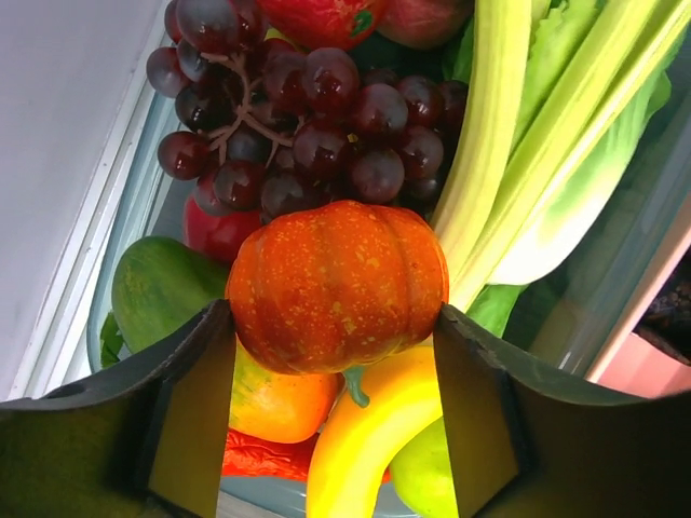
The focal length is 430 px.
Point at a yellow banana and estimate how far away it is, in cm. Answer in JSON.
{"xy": [361, 439], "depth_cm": 18.1}
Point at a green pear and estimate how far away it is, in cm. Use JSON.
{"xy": [421, 468], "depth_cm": 19.4}
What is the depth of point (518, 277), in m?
0.23
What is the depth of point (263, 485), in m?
0.23
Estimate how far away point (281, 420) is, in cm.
19.3
